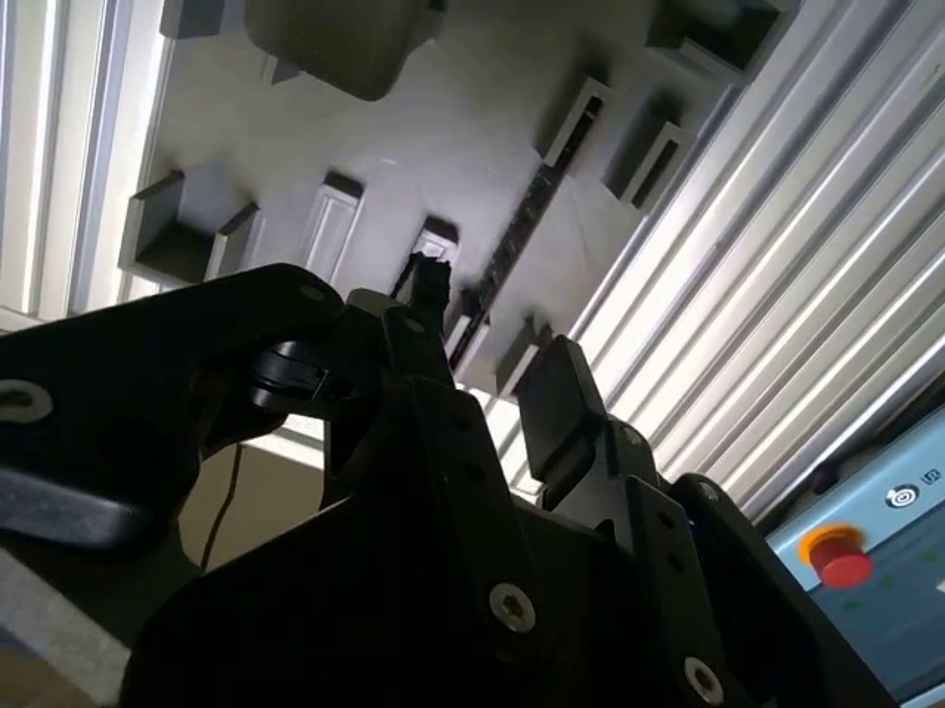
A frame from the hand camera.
A gripper closing on the red button at x=842, y=564 needs an opening of about 2.6 centimetres.
Measured from the camera, the red button at x=842, y=564 is 32.5 centimetres away.
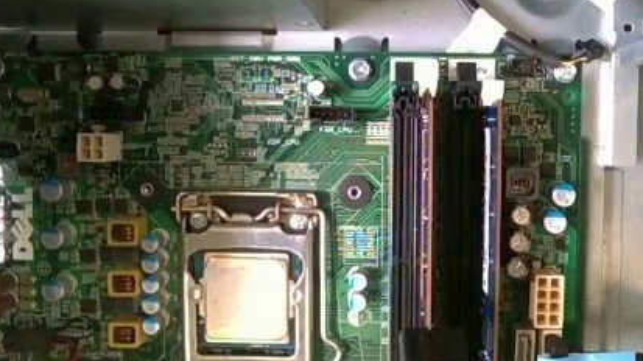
A gripper closing on the square silver processor at x=245, y=287 needs an opening of about 3.1 centimetres.
Measured from the camera, the square silver processor at x=245, y=287 is 21.7 centimetres away.
